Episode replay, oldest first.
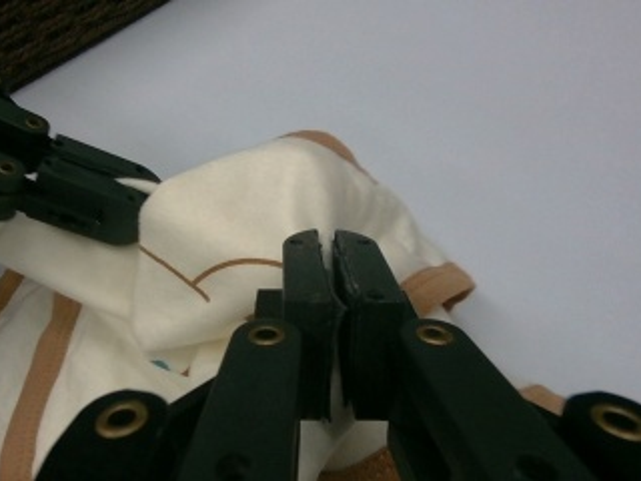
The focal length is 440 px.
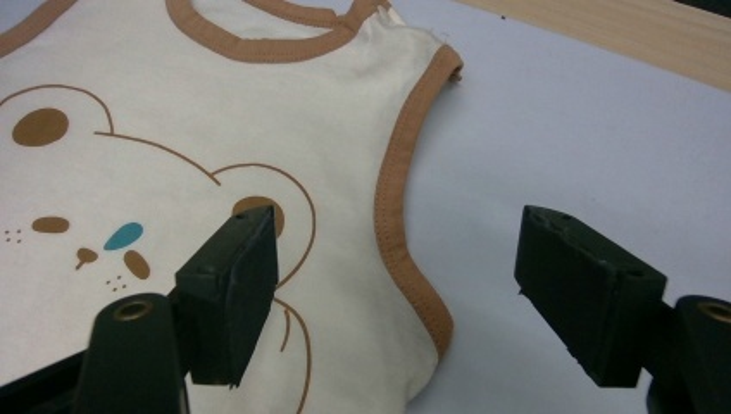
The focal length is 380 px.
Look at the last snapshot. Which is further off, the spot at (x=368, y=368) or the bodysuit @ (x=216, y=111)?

The bodysuit @ (x=216, y=111)

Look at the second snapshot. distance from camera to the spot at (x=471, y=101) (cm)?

18.3 cm

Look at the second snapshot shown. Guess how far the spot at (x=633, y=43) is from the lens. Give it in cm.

23.6 cm

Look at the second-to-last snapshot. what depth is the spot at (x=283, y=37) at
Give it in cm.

28.7 cm

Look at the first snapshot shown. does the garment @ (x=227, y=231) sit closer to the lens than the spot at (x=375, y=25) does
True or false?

True

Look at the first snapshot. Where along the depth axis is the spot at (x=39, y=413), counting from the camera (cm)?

15.4 cm

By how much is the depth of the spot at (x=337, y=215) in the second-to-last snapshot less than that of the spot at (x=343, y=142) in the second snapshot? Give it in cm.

5.9 cm

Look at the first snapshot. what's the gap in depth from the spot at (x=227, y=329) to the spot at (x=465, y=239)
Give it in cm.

7.4 cm

